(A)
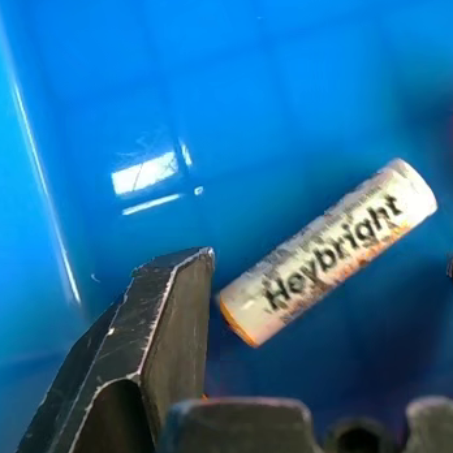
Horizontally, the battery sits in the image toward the right.
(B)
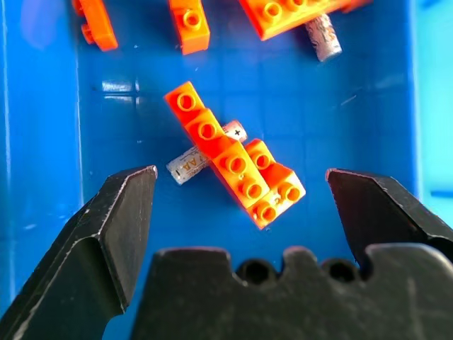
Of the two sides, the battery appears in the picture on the right.
